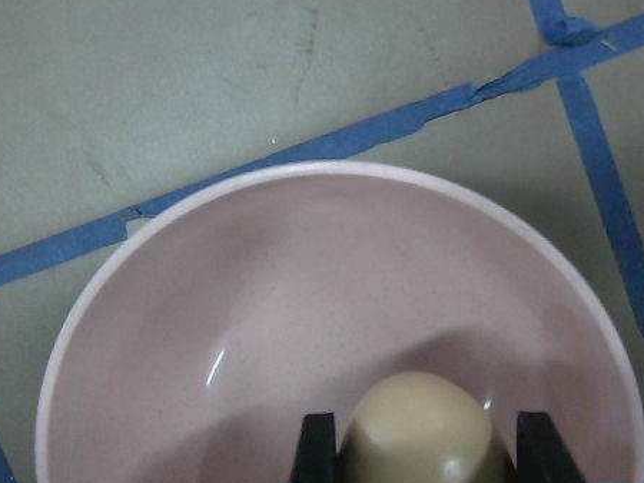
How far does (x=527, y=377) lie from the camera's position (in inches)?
7.91

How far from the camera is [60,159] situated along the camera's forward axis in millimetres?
231

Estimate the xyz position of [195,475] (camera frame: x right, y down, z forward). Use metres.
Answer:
(-0.040, 0.075, 0.219)

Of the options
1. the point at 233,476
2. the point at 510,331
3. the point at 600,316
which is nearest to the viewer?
the point at 600,316

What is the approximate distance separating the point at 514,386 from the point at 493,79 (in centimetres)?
9.8

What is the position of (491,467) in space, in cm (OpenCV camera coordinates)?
(3.9, 5.2, 15.1)

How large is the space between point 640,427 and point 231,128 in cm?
15.0

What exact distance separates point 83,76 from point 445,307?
5.62 inches

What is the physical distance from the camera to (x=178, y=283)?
0.650 ft

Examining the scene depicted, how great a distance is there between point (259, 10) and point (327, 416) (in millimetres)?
133

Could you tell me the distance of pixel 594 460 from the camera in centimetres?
17.3

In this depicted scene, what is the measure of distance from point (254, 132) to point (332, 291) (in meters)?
0.059

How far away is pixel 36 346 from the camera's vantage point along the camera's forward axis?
243 mm

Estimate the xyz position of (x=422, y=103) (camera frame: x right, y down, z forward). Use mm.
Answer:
(33, -45, 214)

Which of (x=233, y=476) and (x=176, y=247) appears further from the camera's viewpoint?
(x=233, y=476)

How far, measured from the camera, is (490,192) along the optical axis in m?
0.216

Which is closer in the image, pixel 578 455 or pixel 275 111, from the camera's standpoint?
pixel 578 455

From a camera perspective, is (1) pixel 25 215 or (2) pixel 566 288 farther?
(1) pixel 25 215

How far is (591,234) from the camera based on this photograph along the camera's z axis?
0.214 metres

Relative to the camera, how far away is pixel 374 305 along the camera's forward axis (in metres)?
0.220

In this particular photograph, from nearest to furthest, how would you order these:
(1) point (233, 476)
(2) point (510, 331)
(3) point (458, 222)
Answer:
(3) point (458, 222) → (2) point (510, 331) → (1) point (233, 476)

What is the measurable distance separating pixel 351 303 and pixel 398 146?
0.054 meters

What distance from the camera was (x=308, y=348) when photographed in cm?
22.5
